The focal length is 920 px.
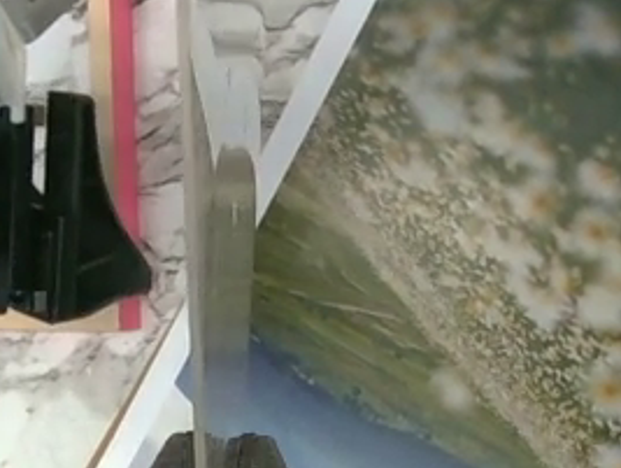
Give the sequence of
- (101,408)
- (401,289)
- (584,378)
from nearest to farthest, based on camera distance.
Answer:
1. (584,378)
2. (401,289)
3. (101,408)

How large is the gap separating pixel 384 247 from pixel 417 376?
0.061 meters

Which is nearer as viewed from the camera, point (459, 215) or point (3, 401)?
point (459, 215)

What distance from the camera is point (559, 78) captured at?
0.398m

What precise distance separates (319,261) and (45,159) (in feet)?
0.443

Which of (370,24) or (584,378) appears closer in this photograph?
(584,378)

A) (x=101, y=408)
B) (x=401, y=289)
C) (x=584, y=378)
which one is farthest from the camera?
(x=101, y=408)

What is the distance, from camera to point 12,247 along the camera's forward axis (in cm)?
38.2

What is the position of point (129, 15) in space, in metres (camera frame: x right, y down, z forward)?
(-0.097, -0.116, 0.497)

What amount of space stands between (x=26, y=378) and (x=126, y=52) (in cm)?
19.5

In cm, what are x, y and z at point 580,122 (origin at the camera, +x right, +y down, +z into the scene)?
(11.2, -4.6, 39.4)

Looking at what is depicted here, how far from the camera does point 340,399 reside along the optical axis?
0.434 m

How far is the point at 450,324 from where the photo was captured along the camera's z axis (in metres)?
0.413

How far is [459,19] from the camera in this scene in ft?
1.368

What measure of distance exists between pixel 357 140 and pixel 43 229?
0.488 ft

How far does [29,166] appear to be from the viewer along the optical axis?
384mm

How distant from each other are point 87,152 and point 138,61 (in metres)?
0.112

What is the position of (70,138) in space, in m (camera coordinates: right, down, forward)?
(-0.102, -0.040, 0.390)

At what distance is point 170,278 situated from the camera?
48.4 cm

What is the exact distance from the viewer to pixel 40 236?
39.2cm

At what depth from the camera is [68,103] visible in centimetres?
38.8

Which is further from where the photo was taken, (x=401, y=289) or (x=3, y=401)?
(x=3, y=401)

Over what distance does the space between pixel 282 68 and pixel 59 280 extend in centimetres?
15.3
